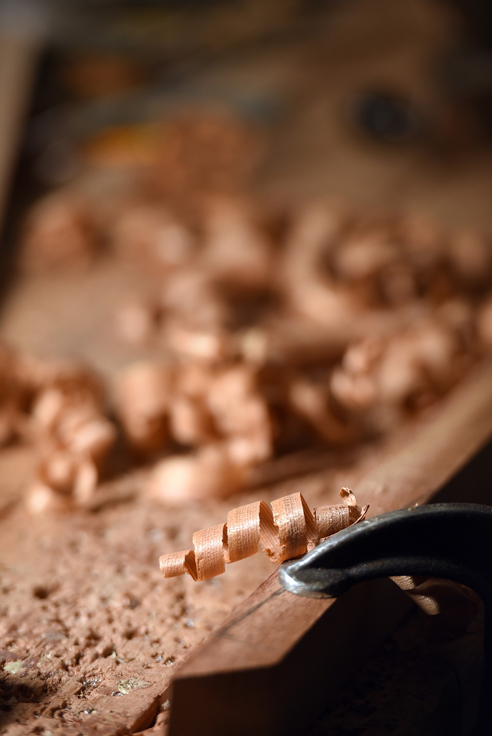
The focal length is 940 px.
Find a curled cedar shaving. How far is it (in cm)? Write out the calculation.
Pixel: (263, 532)
Opposite edges: (160, 564), (366, 506)
Size in pixels = √((366 − 160)² + (564 − 506)²) = 214 px
Actual size ≈ 7.0 cm
Distance = focal length × actual size ÷ size in pixels = 940 × 7.0 ÷ 214 = 30.7 cm
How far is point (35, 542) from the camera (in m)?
0.40
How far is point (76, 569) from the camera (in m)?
0.38
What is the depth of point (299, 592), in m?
0.29
